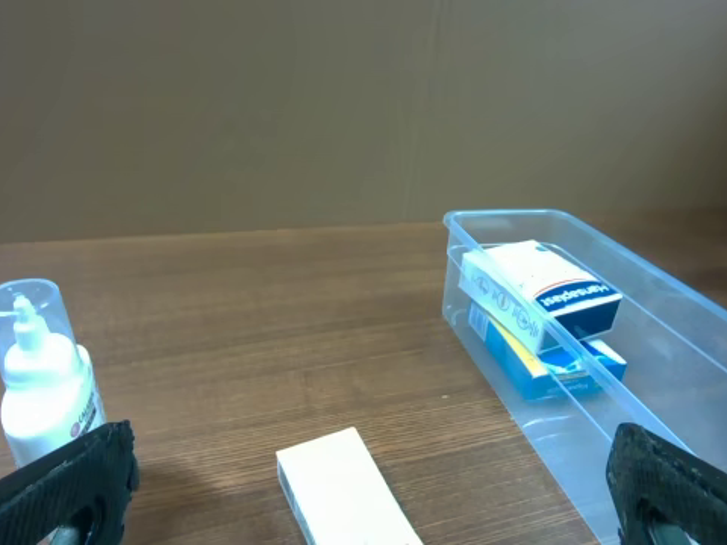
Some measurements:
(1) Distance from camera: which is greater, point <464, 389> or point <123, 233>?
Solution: point <123, 233>
